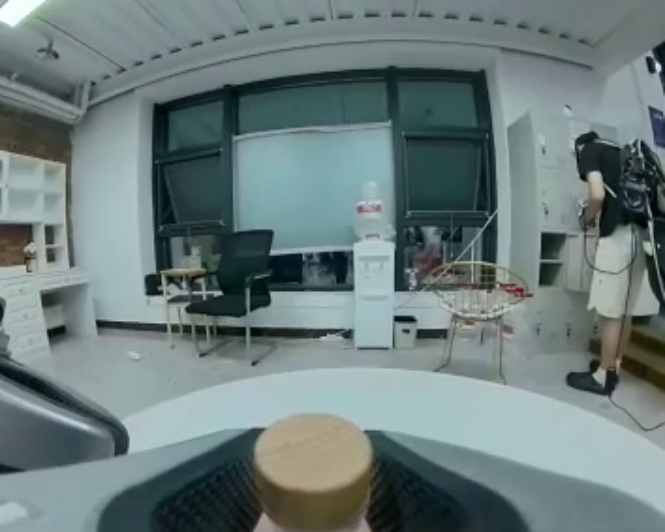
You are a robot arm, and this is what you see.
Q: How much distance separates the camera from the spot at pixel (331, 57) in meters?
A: 2.42 m from the camera.
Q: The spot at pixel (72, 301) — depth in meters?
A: Around 2.43 m.
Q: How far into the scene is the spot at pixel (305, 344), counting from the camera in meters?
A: Depth: 2.30 m.
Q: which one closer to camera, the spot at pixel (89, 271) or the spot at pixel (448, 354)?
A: The spot at pixel (448, 354) sits closer.
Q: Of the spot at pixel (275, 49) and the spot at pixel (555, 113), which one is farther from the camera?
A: It would be the spot at pixel (275, 49).
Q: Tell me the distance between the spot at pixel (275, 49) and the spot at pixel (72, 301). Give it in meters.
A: About 3.34 m.
